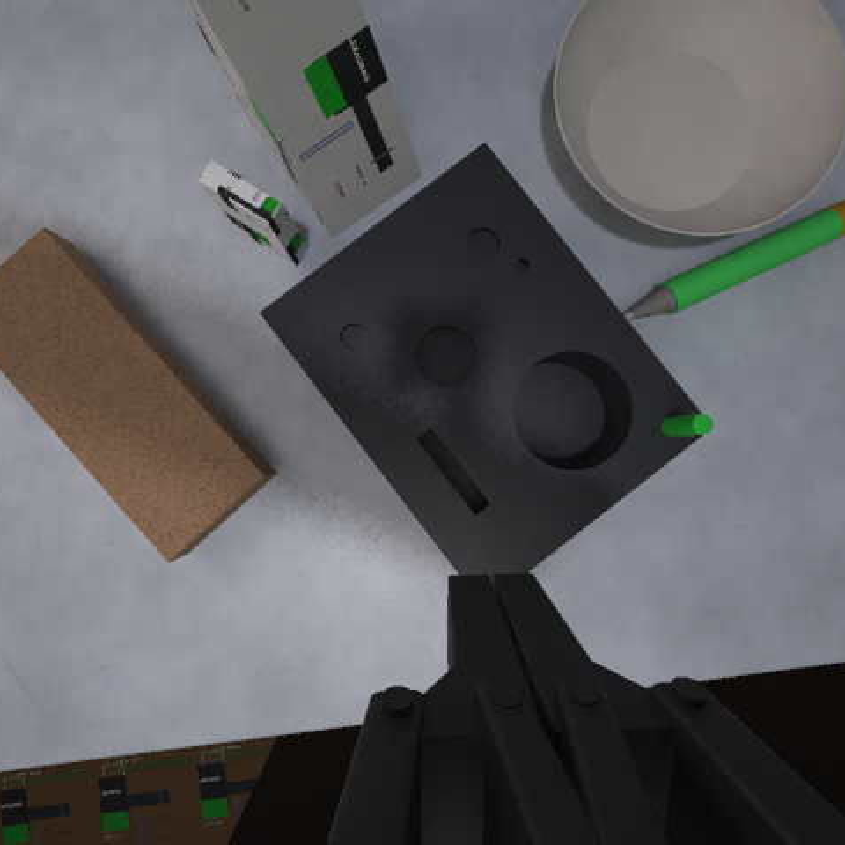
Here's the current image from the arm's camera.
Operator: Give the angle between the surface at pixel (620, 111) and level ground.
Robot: approximately 0°
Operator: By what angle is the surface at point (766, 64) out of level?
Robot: approximately 44°
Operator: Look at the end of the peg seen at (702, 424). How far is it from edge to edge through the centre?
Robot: approximately 0.3 in
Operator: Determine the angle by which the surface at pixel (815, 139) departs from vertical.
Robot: approximately 36°
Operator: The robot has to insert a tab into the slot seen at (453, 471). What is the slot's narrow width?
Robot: approximately 0.3 in
